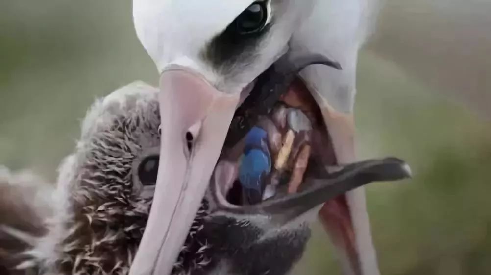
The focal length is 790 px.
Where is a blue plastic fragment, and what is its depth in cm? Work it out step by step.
Location: (254, 166)
Opposite edges: (251, 204), (258, 127)
Size in pixels = sqrt((258 - 251)^2 + (204 - 127)^2) = 77 px
Physical size ≈ 3.2 cm
Depth = focal length * physical size / size in pixels = 790 * 3.2 / 77 = 32.8 cm
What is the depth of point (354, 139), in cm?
33.6
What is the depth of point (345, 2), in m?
0.335
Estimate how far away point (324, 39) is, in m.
0.333
